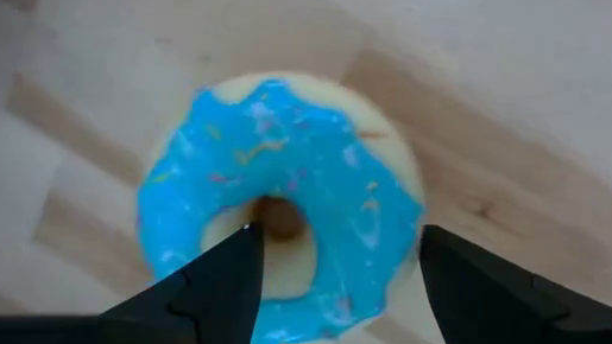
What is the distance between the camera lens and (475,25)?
0.107 m

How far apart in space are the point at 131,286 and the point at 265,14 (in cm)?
10.9

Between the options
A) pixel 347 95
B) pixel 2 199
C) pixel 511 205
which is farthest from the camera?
pixel 2 199

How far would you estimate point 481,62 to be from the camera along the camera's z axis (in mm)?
109

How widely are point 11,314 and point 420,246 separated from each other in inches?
6.49

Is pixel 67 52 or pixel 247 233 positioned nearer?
pixel 247 233

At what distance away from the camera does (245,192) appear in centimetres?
10.1

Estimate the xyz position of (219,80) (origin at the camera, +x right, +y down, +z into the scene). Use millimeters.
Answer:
(-27, -29, 121)

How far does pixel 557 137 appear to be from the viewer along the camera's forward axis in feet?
0.364

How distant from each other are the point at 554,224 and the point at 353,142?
2.85 inches

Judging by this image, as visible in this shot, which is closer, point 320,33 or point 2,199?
point 320,33

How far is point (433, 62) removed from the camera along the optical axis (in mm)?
111

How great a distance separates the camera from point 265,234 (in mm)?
114

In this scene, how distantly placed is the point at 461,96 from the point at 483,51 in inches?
0.53

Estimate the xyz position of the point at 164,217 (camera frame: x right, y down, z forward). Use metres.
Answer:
(-0.038, 0.012, 0.105)

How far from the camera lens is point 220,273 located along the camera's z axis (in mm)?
75

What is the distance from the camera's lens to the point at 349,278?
101mm

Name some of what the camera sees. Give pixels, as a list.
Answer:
- ring (378, 215)
